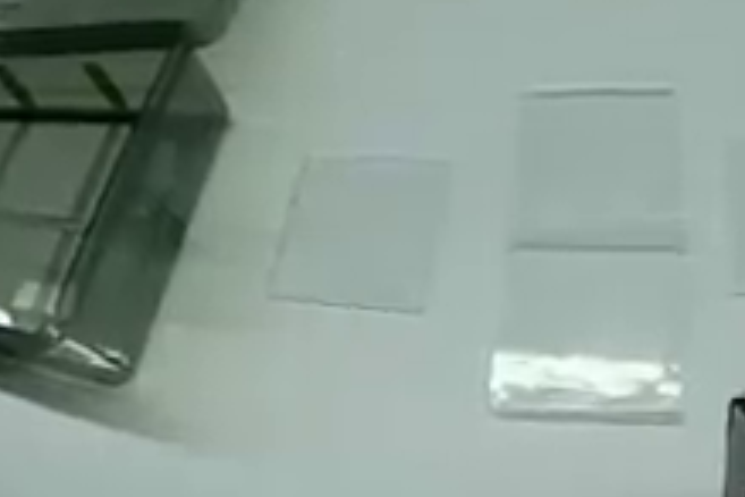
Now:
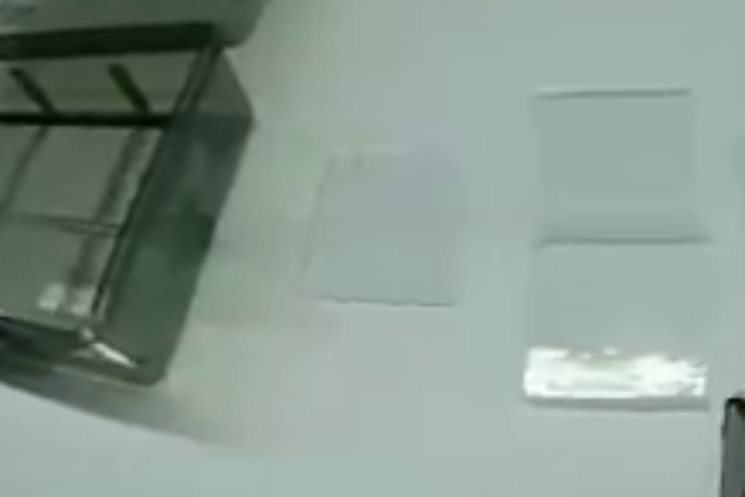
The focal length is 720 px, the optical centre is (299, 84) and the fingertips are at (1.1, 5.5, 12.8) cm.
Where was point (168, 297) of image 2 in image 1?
[137, 297]
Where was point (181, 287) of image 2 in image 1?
[152, 287]
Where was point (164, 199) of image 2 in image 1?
[132, 197]
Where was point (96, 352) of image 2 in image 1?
[71, 351]
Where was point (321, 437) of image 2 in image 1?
[289, 441]
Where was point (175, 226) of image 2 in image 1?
[143, 225]
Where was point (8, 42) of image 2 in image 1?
out of view
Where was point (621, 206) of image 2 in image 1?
[600, 208]
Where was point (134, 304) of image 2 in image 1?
[100, 303]
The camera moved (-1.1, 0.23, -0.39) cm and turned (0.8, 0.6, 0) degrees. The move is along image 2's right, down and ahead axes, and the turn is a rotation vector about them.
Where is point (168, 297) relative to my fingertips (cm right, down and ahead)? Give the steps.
Same point in image 1: (137, 297)
Lens distortion: small
With the camera's turn undone = (137, 297) rotated by (-0.8, -0.6, 0) degrees = (128, 309)
Disparity in x = 128 - 168 = -40 px
Pixels from centre = 128 - 299 = -171 px
Depth = (focal length × move right - pixels from centre × move ahead) / disparity = (720 × (-1.1) - (-171) × (-0.39)) / (-40) = (-792 - 66.69) / (-40) = -858.69 / (-40) = 21.5 cm
Right of the camera ≈ -4.1 cm
Down from the camera ≈ 6.7 cm
From the fingertips = (right, down, depth) - fingertips = (-4.1, 6.7, 21.5) - (1.1, 5.5, 12.8) = (-5.2, 1.2, 8.7) cm
Is that point where the fingertips would close? no
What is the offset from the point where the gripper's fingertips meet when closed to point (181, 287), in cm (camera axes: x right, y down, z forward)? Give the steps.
Same point in image 1: (152, 287)
Lens distortion: small
With the camera's turn undone = (152, 287) rotated by (-0.8, -0.6, 0) degrees = (144, 298)
Disparity in x = 144 - 181 = -37 px
Pixels from centre = 144 - 299 = -155 px
Depth = (focal length × move right - pixels from centre × move ahead) / disparity = (720 × (-1.1) - (-155) × (-0.39)) / (-37) = (-792 - 60.45) / (-37) = -852.45 / (-37) = 23.0 cm
Right of the camera ≈ -3.9 cm
Down from the camera ≈ 6.7 cm
From the fingertips = (right, down, depth) - fingertips = (-3.9, 6.7, 23.0) - (1.1, 5.5, 12.8) = (-5.0, 1.2, 10.2) cm
Is that point where the fingertips would close? no
